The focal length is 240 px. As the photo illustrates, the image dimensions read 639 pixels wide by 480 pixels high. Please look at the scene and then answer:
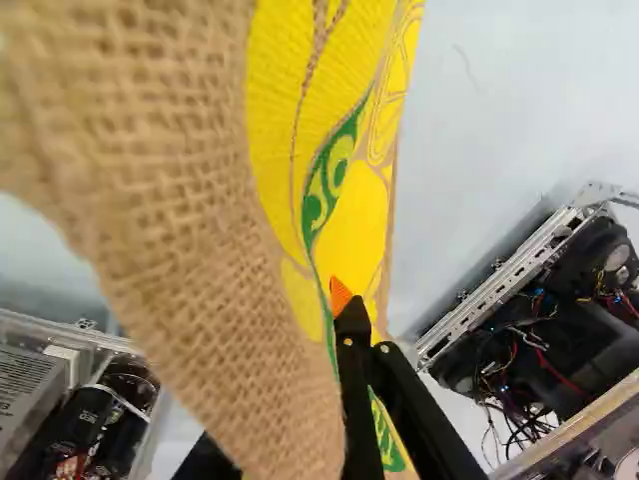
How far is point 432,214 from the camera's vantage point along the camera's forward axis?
47.6 centimetres

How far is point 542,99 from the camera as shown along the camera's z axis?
0.409 metres

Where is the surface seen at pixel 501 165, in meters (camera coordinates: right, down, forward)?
(0.330, -0.159, 0.454)

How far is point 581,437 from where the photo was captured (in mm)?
303

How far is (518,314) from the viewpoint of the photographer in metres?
0.492

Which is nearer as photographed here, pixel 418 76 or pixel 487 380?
pixel 418 76

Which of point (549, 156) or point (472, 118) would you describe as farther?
point (549, 156)

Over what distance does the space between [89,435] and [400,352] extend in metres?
0.447

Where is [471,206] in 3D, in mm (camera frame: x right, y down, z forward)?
(290, -86, 484)

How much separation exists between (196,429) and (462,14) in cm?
104.7

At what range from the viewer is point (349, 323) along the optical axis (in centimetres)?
14.1

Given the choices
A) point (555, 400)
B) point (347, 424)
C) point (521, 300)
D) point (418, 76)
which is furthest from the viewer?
point (521, 300)

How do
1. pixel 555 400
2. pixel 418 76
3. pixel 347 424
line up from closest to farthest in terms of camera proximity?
pixel 347 424, pixel 418 76, pixel 555 400

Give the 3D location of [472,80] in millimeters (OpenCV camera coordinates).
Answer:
(228, -267, 375)

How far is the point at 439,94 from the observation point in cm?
37.5

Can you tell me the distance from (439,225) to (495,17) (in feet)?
1.080

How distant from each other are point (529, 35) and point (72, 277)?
2.760ft

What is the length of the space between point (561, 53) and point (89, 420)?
0.909 meters

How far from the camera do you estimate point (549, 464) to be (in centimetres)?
31.9

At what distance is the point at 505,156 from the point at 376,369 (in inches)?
19.96

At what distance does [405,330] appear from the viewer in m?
0.618

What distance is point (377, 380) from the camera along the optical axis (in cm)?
12.2
